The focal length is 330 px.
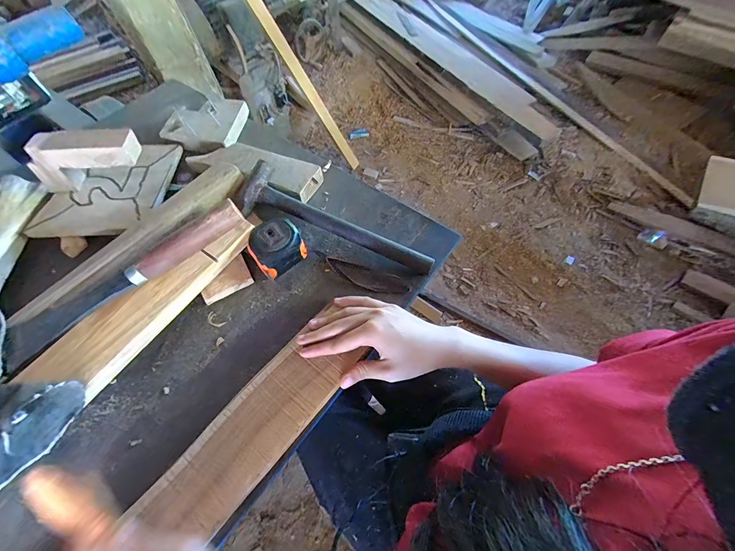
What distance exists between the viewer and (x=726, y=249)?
4.149 ft

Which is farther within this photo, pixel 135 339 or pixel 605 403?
pixel 135 339

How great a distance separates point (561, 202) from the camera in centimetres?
147.3

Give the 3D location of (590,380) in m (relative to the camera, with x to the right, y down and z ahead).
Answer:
(0.172, 0.081, 0.256)

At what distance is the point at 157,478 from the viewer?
0.301 meters

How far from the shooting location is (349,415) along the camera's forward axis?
0.549 meters

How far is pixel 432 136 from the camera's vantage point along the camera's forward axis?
5.550 feet

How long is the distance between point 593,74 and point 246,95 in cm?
190.3

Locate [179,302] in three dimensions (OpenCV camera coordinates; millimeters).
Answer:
(-206, 29, 364)

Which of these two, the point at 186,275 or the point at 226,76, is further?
the point at 226,76

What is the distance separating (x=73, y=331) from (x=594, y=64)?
2583 mm

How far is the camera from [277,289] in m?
0.408

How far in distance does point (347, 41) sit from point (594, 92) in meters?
1.418

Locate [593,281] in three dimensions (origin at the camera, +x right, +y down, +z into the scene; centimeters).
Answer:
(86.3, 2.2, 126.5)

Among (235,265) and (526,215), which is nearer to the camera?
(235,265)

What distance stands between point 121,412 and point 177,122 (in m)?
0.451

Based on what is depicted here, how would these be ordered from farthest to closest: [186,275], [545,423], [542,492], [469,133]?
[469,133] > [186,275] > [545,423] > [542,492]

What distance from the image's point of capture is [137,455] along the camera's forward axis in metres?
0.318

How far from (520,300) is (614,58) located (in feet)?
5.687

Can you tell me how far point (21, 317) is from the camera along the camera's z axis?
34.9cm

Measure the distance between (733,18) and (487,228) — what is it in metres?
1.524

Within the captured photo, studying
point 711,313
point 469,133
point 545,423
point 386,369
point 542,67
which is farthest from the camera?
point 542,67

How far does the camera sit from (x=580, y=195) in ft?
4.868
